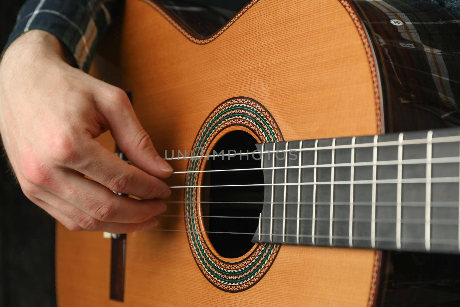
<question>Is it the case that the wooden soundhole at 217,202 is closer to the camera than the fret wire at 427,192?</question>
<answer>no</answer>
<question>Length of the straight line joining the black soundhole opening at 232,196 and the fret wire at 427,192? Use a full sentence.</question>
<answer>Between the black soundhole opening at 232,196 and the fret wire at 427,192, the distance is 6.2in.</answer>
<question>Is the black soundhole opening at 232,196 out past 6.7in from the camera?</question>
<answer>yes</answer>
<question>What is the depth value of the surface at 197,76? Use a full sentence.</question>
<answer>The surface at 197,76 is at a depth of 14.9in.</answer>
<question>Say how far the wooden soundhole at 217,202 is from the surface at 197,76. Use a full sentence.</question>
<answer>From the wooden soundhole at 217,202 to the surface at 197,76 it is 3.7in.</answer>
